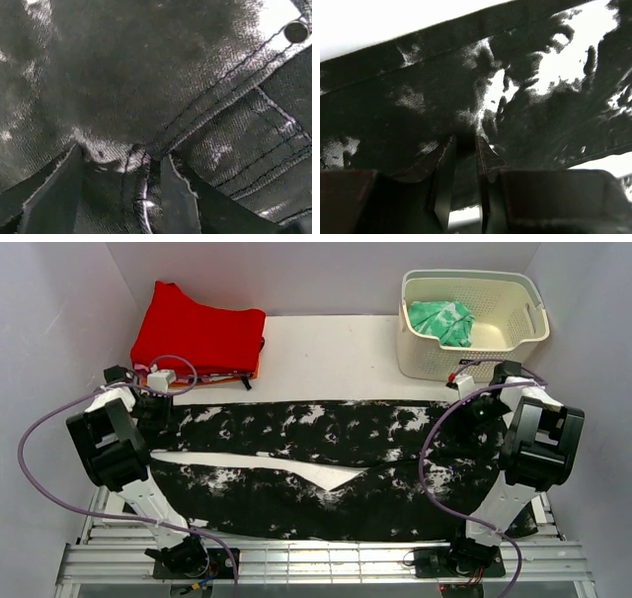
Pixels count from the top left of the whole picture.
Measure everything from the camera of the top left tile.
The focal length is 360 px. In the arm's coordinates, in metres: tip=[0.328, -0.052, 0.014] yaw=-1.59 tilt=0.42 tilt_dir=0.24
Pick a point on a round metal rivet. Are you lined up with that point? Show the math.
Round metal rivet: pixel (295, 31)
Spot straight below the gripper: (119, 156)
Error right in the picture ≈ 0.058 m
Error up in the picture ≈ 0.055 m
Picture right, in the arm's axes = (cos(yaw), sin(yaw)) = (cos(-1.59), sin(-1.59)) = (-0.019, -1.000)
Picture up, in the arm's axes = (-sin(yaw), cos(yaw)) = (1.000, -0.019)
Move = error right × picture right + error up × picture up = 0.058 × (-0.019, -1.000) + 0.055 × (1.000, -0.019) = (0.054, -0.059) m
Target = tip + move = (0.328, -0.052) + (0.054, -0.059) = (0.382, -0.111) m
Distance to move = √(0.054² + (-0.059)²) = 0.080 m
Lined up (within 0.02 m)? 0.080 ≥ 0.02, so no
